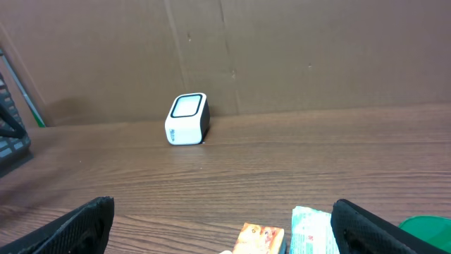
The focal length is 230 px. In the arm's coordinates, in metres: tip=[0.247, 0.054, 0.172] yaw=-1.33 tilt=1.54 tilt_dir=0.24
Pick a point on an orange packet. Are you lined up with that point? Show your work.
Orange packet: pixel (261, 238)
Spot straight below the gripper: below the image
Offset right in the image ≈ 0.014 m
Offset up in the image ≈ 0.108 m
Image right, in the arm's axes = (cos(yaw), sin(yaw)) = (cos(-1.33), sin(-1.33)) = (0.238, -0.971)
Image up, in the arm's axes = (-sin(yaw), cos(yaw)) = (0.971, 0.238)
Move = offset right × image right + offset up × image up = 0.014 × (0.238, -0.971) + 0.108 × (0.971, 0.238) = (0.108, 0.012) m
Target = tip + move = (0.247, 0.054) + (0.108, 0.012) = (0.355, 0.066) m
Length of the move = √(0.108² + 0.012²) = 0.109 m
Lined up (within 0.02 m)? 0.109 ≥ 0.02, so no
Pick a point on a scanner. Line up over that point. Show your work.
Scanner: pixel (187, 118)
Spot straight below the gripper: below the image
Offset right in the image ≈ -0.110 m
Offset up in the image ≈ 0.417 m
Image right, in the arm's axes = (cos(yaw), sin(yaw)) = (cos(-1.33), sin(-1.33)) = (0.238, -0.971)
Image up, in the arm's axes = (-sin(yaw), cos(yaw)) = (0.971, 0.238)
Move = offset right × image right + offset up × image up = -0.110 × (0.238, -0.971) + 0.417 × (0.971, 0.238) = (0.379, 0.206) m
Target = tip + move = (0.247, 0.054) + (0.379, 0.206) = (0.626, 0.260) m
Length of the move = √(0.379² + 0.206²) = 0.431 m
Lined up to begin with (within 0.02 m)? 0.431 ≥ 0.02, so no
